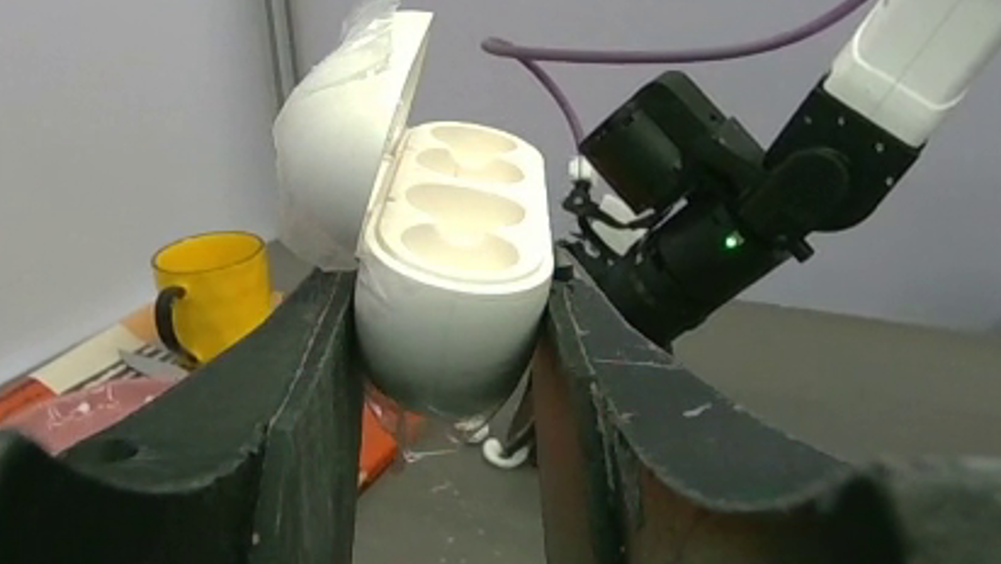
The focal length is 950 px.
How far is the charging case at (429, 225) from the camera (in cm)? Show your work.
True size ~ 4.9 cm
Edges: (325, 59), (521, 372)
Size in pixels = sqrt((521 - 325)**2 + (372 - 59)**2) = 369 px
Depth = focal length * true size / size in pixels = 950 * 4.9 / 369 = 12.6 cm
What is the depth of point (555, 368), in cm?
10.3
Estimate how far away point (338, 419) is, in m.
0.101
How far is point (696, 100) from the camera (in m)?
0.501
